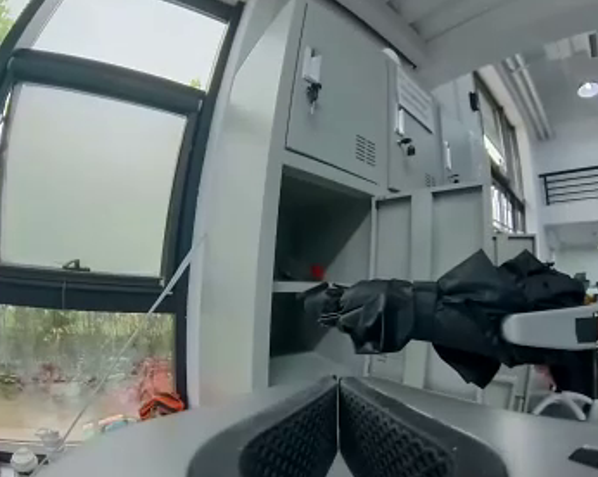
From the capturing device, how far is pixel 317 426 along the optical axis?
0.084 meters

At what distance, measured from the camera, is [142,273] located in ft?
3.380

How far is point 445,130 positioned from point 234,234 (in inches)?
32.58

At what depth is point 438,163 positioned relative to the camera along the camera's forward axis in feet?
2.545

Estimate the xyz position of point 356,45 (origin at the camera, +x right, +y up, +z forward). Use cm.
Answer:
(14.0, 52.3, 60.8)

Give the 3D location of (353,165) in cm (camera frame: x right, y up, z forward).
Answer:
(11.8, 16.5, 56.1)

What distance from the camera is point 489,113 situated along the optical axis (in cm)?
369.9

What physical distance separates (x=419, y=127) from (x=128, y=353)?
1408 millimetres

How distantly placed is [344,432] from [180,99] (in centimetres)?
133.8

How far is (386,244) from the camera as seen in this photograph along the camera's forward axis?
0.563 meters

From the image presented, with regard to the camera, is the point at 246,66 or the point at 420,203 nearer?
the point at 420,203

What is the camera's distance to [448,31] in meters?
1.527

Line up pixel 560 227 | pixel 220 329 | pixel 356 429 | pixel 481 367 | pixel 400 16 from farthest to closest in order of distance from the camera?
pixel 560 227
pixel 400 16
pixel 220 329
pixel 481 367
pixel 356 429

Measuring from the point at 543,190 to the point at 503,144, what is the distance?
61.97 inches

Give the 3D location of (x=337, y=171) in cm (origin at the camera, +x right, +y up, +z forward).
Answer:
(7.9, 14.1, 53.5)

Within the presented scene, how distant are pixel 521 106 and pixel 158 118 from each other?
6.281 metres

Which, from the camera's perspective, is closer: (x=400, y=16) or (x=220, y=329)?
(x=220, y=329)

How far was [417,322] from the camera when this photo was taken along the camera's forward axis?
261 millimetres

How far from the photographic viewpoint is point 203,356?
69.2 cm

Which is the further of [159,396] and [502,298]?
[159,396]

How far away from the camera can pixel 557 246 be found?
380.5 cm

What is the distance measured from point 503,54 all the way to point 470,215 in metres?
1.796

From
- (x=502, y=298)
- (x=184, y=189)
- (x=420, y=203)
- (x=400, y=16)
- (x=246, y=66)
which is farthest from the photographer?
(x=400, y=16)
